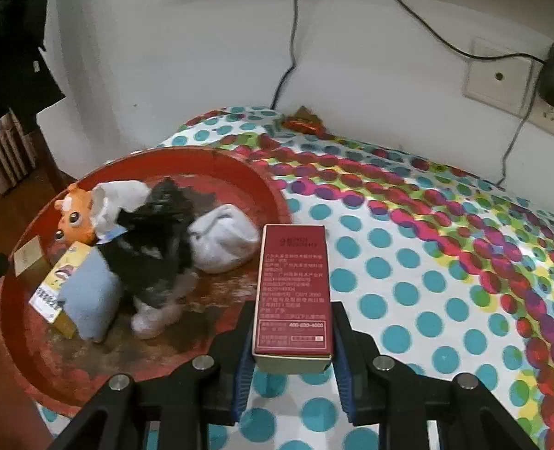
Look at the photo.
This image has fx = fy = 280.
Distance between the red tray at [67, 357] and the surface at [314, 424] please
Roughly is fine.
About 21 centimetres.
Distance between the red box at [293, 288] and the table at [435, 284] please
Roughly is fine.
About 18 centimetres.
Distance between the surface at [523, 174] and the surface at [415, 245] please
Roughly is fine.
About 24 centimetres.
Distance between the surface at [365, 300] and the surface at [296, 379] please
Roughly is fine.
About 8 centimetres.
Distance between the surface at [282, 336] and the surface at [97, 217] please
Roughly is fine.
About 25 centimetres.
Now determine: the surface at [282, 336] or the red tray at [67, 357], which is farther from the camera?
The red tray at [67, 357].
